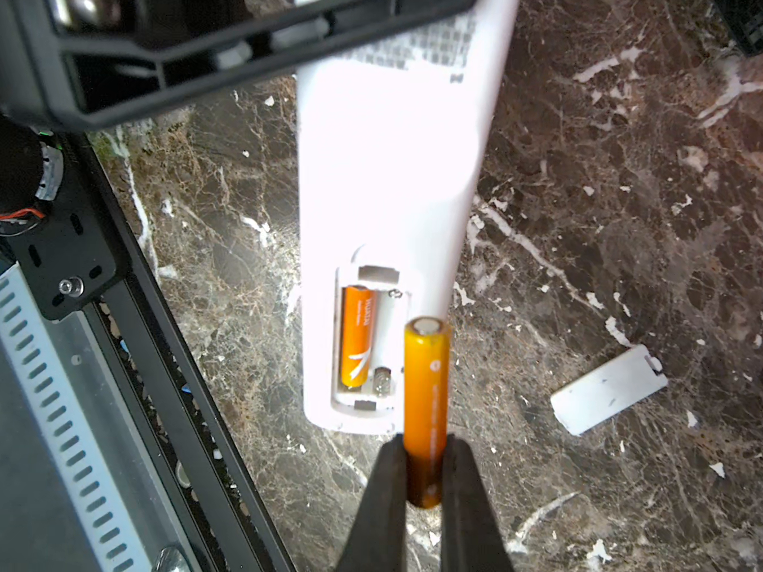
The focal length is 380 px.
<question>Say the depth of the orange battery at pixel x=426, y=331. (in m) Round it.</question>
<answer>around 0.08 metres</answer>
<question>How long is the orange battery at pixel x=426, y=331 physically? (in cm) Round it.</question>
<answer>around 4 centimetres</answer>
